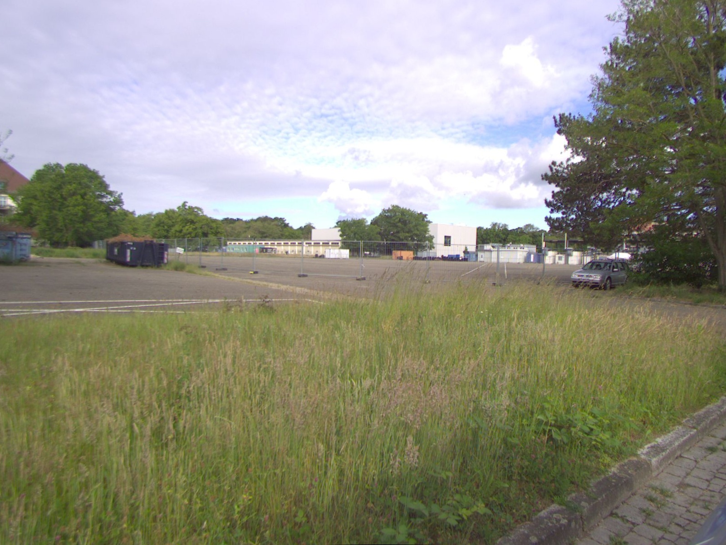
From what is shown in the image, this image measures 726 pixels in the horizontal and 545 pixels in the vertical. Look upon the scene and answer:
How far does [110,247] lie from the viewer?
105 ft

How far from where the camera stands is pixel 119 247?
29754mm

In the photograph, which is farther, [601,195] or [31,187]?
[31,187]

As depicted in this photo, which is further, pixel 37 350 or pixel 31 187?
pixel 31 187

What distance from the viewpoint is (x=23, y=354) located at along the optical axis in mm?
4230

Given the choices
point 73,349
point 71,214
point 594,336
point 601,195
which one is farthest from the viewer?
point 71,214

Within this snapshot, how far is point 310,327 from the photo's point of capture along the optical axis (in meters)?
5.84

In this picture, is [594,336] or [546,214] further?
[546,214]

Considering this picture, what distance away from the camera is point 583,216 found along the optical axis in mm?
30522

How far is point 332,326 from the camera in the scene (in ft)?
20.0

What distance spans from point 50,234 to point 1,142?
50.3 meters

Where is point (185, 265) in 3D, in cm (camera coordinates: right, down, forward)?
(-1155, -49, 3008)

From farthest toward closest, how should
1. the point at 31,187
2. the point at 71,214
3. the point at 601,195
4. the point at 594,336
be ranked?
the point at 31,187, the point at 71,214, the point at 601,195, the point at 594,336

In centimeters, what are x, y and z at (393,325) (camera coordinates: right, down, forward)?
(41, 66, 580)

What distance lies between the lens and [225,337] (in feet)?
17.4

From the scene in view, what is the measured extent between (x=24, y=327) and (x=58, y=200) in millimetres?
71570

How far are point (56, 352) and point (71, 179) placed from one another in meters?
76.1

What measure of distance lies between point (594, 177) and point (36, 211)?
230ft

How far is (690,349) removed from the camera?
18.6 feet

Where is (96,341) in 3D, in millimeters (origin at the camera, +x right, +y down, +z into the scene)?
(-2825, 709, 4943)

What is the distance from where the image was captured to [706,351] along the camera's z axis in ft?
19.1

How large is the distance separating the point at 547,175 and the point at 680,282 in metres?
10.2

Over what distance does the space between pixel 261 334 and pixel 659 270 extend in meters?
19.6
